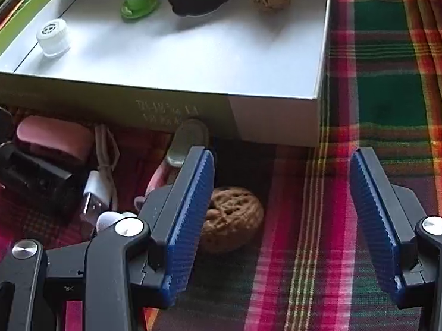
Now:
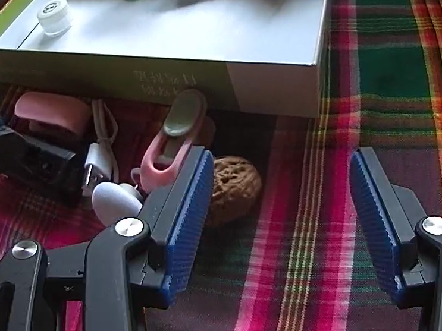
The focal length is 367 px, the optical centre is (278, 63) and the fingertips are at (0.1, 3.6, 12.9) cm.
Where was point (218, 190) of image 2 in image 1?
[223, 221]
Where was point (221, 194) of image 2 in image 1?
[225, 225]
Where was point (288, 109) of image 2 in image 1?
[288, 138]
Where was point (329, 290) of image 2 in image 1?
[330, 315]
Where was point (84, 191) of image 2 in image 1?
[82, 215]
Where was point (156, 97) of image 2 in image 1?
[157, 125]
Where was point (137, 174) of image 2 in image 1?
[140, 202]
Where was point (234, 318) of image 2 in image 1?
out of view
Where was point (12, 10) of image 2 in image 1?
[11, 30]
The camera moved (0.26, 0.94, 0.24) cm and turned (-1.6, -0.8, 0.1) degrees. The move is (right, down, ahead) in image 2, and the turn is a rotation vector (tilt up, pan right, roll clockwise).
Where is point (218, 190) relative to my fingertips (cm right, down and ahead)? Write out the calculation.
Match in image 1: (223, 221)
Lens distortion: too large to triangulate
Depth ≈ 12.6 cm
Right of the camera ≈ -2.2 cm
Down from the camera ≈ 4.6 cm
From the fingertips = (right, down, depth) - fingertips = (-2.2, 4.6, 12.6) - (0.1, 3.6, 12.9) = (-2.3, 1.0, -0.3) cm
Between the fingers? maybe
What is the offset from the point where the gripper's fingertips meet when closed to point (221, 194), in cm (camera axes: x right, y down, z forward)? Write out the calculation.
Match in image 1: (225, 225)
Lens distortion: too large to triangulate
Depth ≈ 12.4 cm
Right of the camera ≈ -2.0 cm
Down from the camera ≈ 4.7 cm
From the fingertips = (right, down, depth) - fingertips = (-2.0, 4.7, 12.4) - (0.1, 3.6, 12.9) = (-2.1, 1.1, -0.5) cm
Between the fingers? maybe
